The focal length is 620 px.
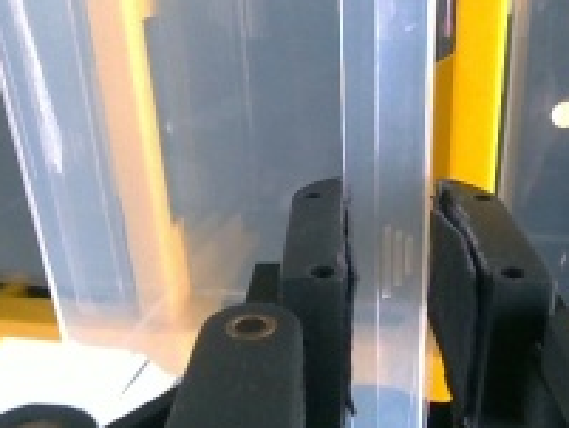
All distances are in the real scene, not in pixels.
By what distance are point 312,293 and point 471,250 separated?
0.024m

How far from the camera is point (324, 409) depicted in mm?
83

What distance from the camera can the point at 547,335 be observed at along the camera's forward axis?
0.072 metres

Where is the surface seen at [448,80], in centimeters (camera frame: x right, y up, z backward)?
(4.0, 3.3, -14.8)

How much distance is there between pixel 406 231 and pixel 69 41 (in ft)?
0.357

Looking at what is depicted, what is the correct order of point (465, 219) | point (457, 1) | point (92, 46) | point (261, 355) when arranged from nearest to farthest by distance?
point (261, 355) → point (465, 219) → point (457, 1) → point (92, 46)

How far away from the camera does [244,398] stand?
0.205 feet

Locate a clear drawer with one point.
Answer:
(208, 120)

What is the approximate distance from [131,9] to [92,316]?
93 mm

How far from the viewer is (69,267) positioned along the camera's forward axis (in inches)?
7.45

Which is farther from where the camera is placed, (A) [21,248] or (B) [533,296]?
(A) [21,248]

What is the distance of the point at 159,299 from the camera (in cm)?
19.4

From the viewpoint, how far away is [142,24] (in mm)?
164

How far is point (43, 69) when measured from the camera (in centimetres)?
16.4

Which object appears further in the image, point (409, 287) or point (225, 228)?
point (225, 228)

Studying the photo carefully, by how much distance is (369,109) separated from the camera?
0.095 m

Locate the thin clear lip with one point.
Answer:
(389,205)

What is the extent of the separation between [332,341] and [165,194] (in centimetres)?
11.2

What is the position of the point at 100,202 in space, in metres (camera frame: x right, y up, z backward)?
(-0.053, 0.003, -0.184)
